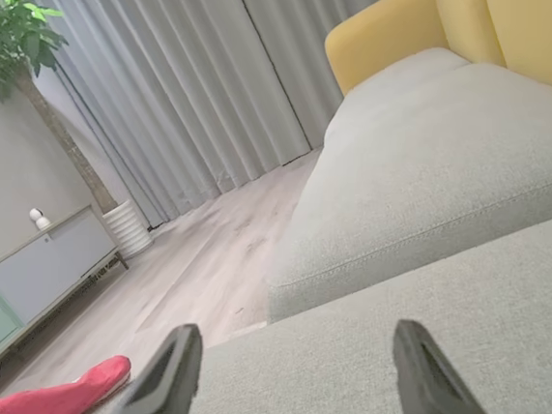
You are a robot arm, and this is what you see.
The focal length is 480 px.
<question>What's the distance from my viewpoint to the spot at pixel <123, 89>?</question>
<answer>4.06 m</answer>
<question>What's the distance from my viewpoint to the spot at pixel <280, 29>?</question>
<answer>3.72 m</answer>
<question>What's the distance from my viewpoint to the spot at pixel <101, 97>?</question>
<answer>4.11 m</answer>
